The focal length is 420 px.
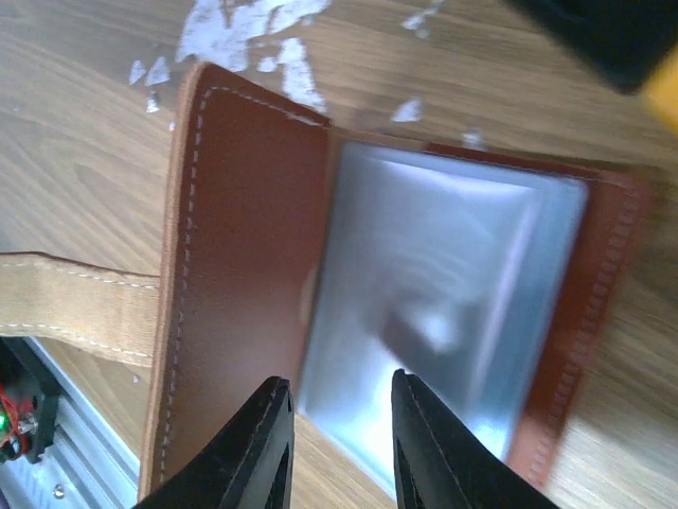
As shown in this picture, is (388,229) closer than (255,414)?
No

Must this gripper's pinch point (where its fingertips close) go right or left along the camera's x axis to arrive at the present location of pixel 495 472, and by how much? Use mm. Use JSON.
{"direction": "right", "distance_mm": 20}

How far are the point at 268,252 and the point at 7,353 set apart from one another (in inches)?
11.54

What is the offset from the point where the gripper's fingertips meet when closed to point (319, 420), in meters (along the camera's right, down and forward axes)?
(-0.008, 0.028, 0.059)

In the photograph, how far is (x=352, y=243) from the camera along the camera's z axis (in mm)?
138

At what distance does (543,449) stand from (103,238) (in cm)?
22.9

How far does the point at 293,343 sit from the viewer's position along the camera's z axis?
0.144 m

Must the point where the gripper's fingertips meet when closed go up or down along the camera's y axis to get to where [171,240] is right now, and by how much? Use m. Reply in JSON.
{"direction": "up", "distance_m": 0.036}

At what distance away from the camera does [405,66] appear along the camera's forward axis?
12.6cm

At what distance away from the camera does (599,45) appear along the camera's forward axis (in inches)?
2.81

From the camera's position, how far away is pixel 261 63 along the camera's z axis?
0.156m

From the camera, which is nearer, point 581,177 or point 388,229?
point 581,177

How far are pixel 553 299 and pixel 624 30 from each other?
0.065 m

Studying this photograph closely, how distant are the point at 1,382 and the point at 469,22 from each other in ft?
1.261

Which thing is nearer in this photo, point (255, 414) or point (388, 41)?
point (255, 414)

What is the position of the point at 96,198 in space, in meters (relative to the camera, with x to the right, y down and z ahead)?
(-0.135, -0.032, 0.228)

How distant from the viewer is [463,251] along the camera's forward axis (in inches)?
4.63

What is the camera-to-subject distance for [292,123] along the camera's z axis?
11.6cm

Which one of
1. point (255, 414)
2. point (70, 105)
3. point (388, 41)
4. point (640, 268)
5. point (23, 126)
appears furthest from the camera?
point (23, 126)

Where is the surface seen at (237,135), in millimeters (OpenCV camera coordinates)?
(-24, -29, 98)

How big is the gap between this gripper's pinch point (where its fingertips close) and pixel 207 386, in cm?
3.8

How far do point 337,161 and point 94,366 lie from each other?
20.9cm

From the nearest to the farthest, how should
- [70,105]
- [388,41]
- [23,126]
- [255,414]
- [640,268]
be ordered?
[255,414]
[640,268]
[388,41]
[70,105]
[23,126]

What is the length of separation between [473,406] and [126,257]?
185 mm

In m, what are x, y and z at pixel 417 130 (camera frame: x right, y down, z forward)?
(0.023, -0.038, 0.126)

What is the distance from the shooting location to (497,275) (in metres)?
0.113

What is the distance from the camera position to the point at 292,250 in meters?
0.130
